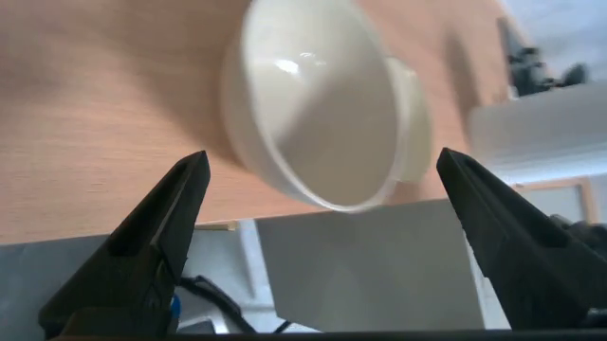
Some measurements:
Prompt: Looking at this photo, is the spot at column 589, row 124 or the spot at column 484, row 131 farther from where the picture was taken? Answer in a sentence.
Response: The spot at column 484, row 131 is the farther one.

Prompt: Give me the depth of the spot at column 87, row 67. Round it. Answer in a sentence.
Response: Its depth is about 6 inches.

Prompt: Let me know the depth of the spot at column 201, row 30. Round it. Tell me briefly.
Response: Somewhere near 7 inches.

Prompt: Camera-to-spot at column 176, row 137 range? Round it. Tell me briefly.
Response: 7 inches or so.

Prompt: how far is the spot at column 201, row 30 from the spot at column 393, row 308 in real life
Round it. Tell me briefly.
Response: Somewhere around 27 inches.

Prompt: Find the distance between the spot at column 589, row 124 and the spot at column 87, row 67. Round it. Answer in a sentence.
Response: My estimate is 24 inches.

Prompt: How far into the scene is the spot at column 393, row 308, counting from the camera? Round it. Tell me briefly.
Response: 27 inches.

